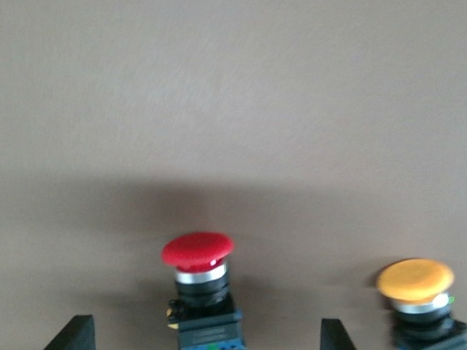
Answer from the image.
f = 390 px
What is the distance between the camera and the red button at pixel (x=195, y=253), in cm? 20.5
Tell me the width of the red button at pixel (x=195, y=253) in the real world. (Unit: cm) 3.7
